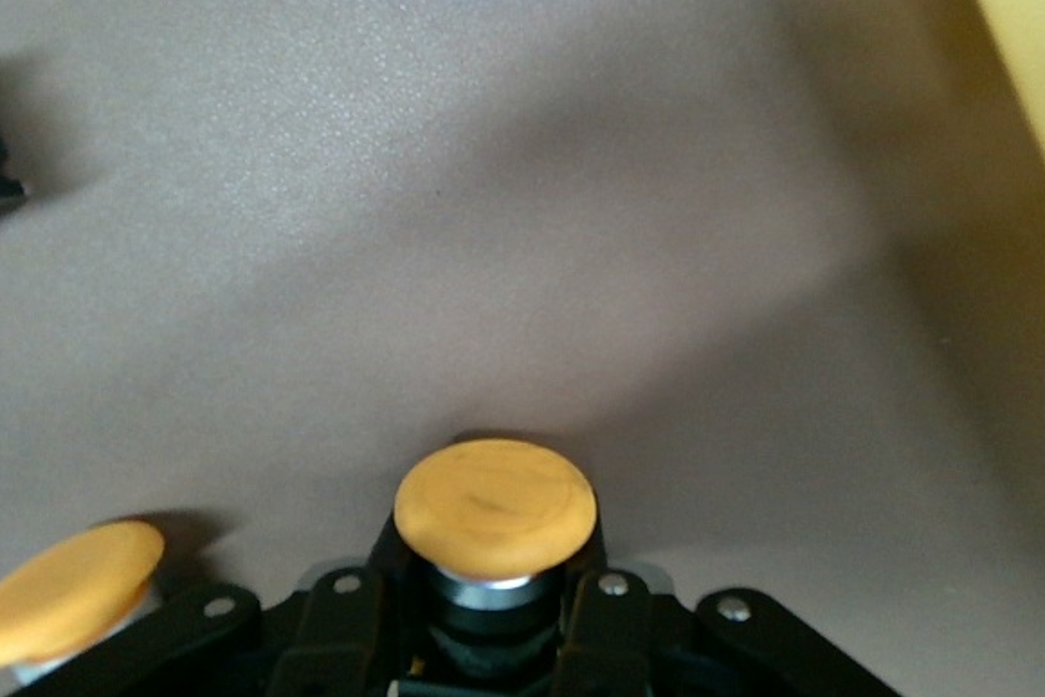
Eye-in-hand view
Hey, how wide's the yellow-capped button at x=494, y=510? 3.9 centimeters
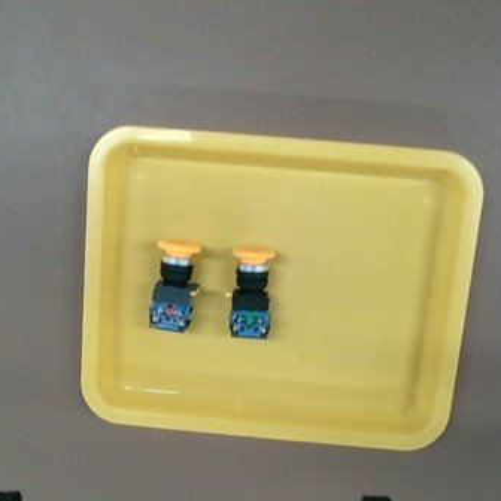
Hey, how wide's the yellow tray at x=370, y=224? 33.3 centimeters
